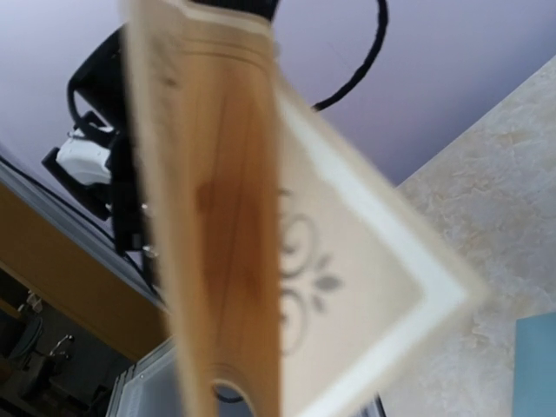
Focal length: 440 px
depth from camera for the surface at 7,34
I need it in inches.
22.4 in
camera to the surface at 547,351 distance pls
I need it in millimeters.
330 mm
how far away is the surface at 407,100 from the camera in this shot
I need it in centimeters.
66.5 cm
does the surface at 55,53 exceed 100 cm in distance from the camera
Nope
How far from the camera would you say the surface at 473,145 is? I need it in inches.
23.7 in
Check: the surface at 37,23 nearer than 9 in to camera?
Nope
